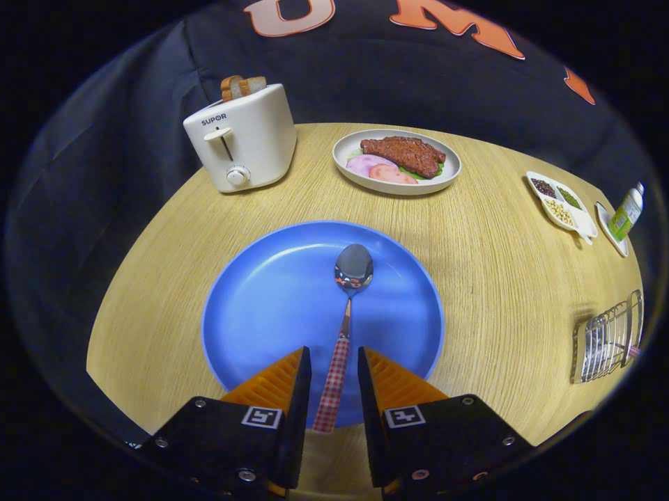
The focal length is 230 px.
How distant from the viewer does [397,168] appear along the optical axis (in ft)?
1.007

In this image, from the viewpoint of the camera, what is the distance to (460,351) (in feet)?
0.503

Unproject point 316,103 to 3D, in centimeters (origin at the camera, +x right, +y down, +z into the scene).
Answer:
(-5.4, -50.0, 53.8)

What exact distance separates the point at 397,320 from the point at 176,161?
82.6 cm

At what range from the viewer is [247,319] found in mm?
187

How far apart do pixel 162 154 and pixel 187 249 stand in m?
0.573

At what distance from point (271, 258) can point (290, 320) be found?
76 mm

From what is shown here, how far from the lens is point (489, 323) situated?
0.539ft

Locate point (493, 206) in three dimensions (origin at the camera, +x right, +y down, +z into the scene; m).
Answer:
(0.221, -0.073, 0.257)

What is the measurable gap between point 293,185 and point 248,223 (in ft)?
0.314

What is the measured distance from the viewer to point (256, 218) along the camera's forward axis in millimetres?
285

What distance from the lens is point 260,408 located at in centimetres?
6.5

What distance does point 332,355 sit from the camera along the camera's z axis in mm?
162

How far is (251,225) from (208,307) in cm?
13.6

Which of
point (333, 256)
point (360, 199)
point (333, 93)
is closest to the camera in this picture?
point (333, 256)

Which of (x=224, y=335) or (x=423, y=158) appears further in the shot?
(x=423, y=158)

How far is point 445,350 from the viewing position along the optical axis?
0.514 ft

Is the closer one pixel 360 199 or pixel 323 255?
pixel 323 255

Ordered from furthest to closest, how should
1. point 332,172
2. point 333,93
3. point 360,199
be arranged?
point 333,93 → point 332,172 → point 360,199

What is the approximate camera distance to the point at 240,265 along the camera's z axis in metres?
0.212

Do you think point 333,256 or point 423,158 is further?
point 423,158

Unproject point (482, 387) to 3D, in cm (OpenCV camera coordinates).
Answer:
(12.5, 13.0, 12.7)

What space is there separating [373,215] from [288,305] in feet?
0.500
